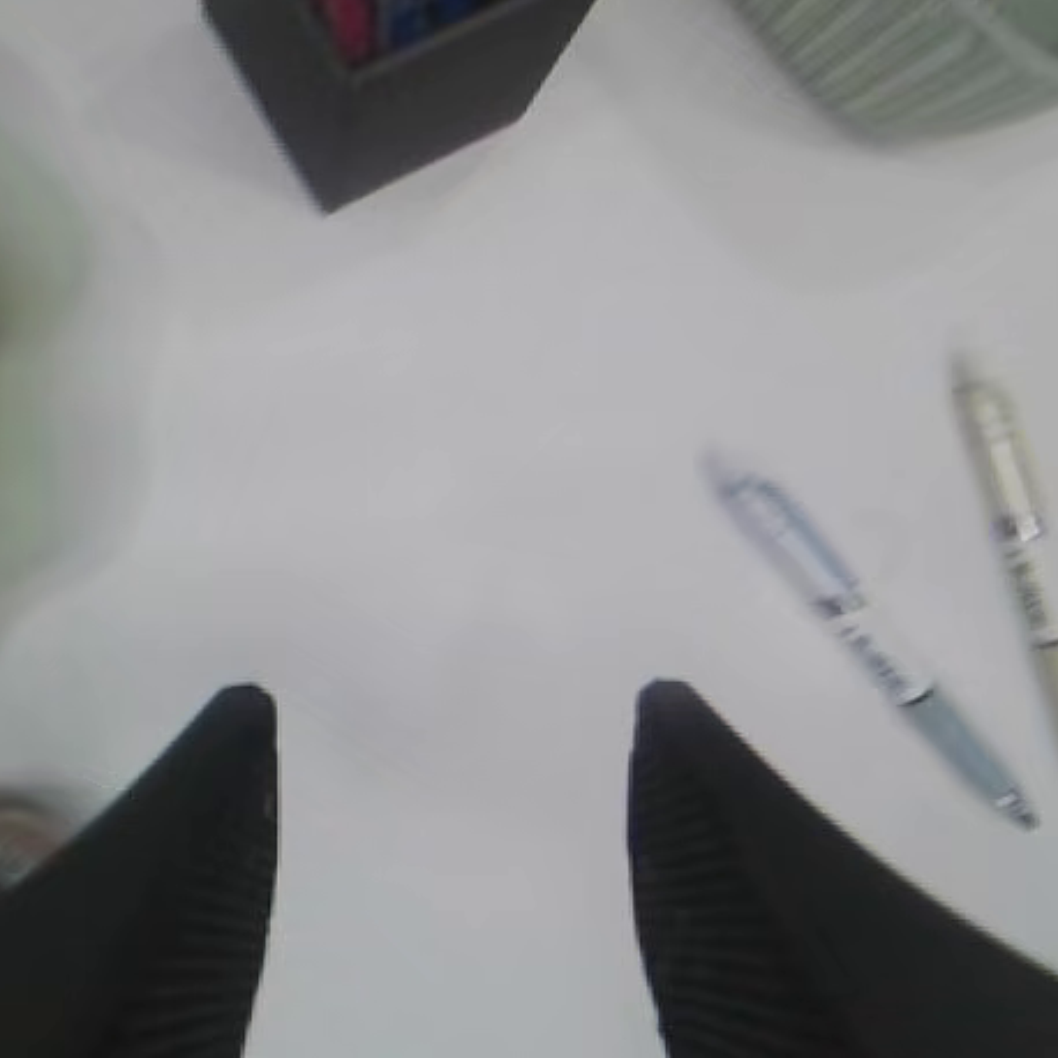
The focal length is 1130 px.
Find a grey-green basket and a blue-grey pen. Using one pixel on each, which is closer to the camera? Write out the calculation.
Grey-green basket: pixel (913, 54), depth ≈ 30.2 cm
Blue-grey pen: pixel (761, 504), depth ≈ 34.6 cm
Comparison: 30.2 < 34.6
Closer: grey-green basket
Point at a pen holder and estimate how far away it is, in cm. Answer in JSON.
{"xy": [366, 123], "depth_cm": 26.5}
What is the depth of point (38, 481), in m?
0.285
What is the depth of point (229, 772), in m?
0.097
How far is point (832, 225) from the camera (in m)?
0.359
